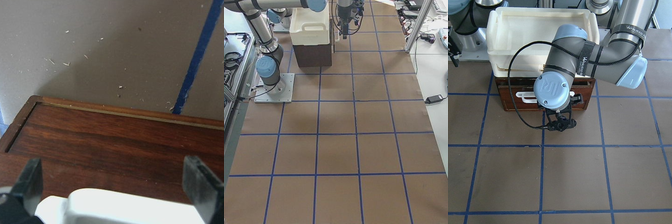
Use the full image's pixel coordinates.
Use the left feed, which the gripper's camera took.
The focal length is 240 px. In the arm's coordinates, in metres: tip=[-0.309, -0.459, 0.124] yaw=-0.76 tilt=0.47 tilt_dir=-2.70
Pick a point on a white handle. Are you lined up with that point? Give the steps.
White handle: at (132, 206)
Where the gripper would land: (128, 67)
Error right in the image ~ 0.017 m
Error up in the image ~ -0.044 m
Image right, in the arm's axes = (cos(yaw), sin(yaw)) = (cos(-0.76), sin(-0.76)) = (0.725, -0.689)
Image up, in the arm's axes = (-sin(yaw), cos(yaw)) = (0.689, 0.725)
Move = error right * image right + error up * image up = 0.017 * (0.725, -0.689) + (-0.044) * (0.689, 0.725) = (-0.018, -0.044) m
Target = tip + move = (-0.309, -0.459) + (-0.018, -0.044) = (-0.327, -0.503) m
Length of the move = sqrt((-0.018)**2 + (-0.044)**2) = 0.048 m
Lined up (within 0.02 m)? 0.048 >= 0.02, so no
